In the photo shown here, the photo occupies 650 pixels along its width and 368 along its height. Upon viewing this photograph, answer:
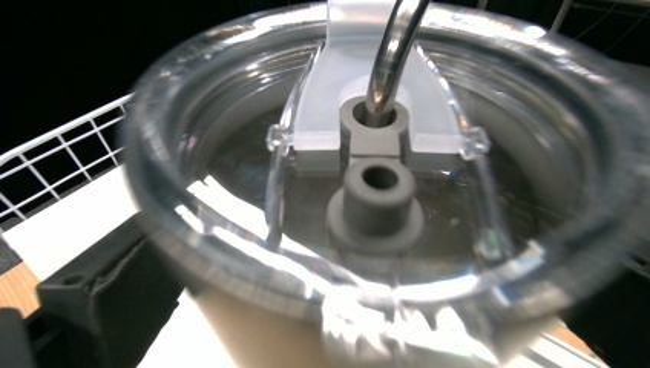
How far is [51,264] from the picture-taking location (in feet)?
0.717

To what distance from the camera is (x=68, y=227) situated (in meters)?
0.239

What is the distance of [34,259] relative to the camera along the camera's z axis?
8.70 inches

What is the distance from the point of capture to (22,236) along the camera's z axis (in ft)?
0.766
